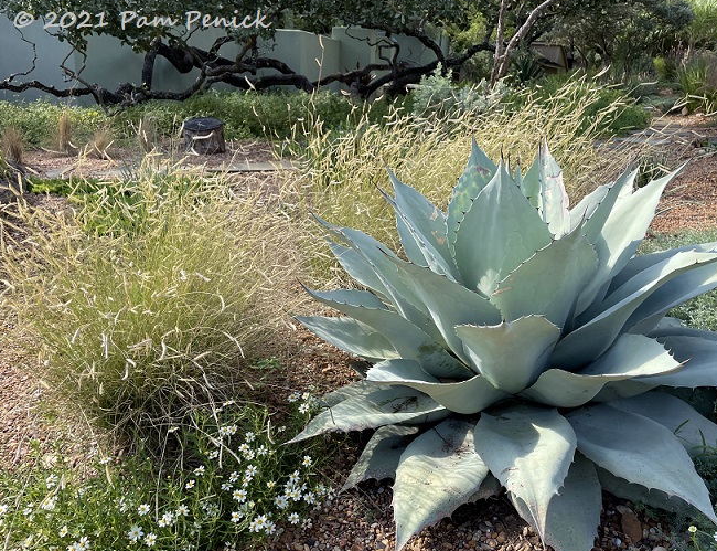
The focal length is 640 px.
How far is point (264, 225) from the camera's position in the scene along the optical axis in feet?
9.33

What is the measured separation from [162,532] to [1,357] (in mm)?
893

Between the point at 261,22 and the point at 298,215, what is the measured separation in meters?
7.40

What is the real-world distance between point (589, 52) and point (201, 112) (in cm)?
1463

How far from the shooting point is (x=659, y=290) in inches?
79.5

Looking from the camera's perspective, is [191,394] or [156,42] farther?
[156,42]

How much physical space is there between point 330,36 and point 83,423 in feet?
49.6

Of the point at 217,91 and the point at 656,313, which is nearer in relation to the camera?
the point at 656,313

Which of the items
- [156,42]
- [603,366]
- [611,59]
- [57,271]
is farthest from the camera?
[611,59]

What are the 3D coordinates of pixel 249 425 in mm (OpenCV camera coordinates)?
(-347, 479, 2049)

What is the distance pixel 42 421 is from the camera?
2.07m

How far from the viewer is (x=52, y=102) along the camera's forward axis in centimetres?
1121

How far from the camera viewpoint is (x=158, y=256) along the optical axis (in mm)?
2243

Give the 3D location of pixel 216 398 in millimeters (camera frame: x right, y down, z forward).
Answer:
(-476, 412, 2157)

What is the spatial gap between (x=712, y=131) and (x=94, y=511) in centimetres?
926

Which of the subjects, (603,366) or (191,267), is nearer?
(603,366)

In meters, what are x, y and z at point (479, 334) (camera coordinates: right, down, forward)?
(0.31, 0.15, 1.62)

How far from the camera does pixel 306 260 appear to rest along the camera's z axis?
2864 millimetres

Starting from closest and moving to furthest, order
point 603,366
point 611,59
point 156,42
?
point 603,366, point 156,42, point 611,59

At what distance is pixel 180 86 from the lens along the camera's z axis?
12.4m

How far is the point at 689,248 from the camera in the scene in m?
2.06

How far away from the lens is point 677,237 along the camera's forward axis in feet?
13.1

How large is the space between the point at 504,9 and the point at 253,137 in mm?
3872
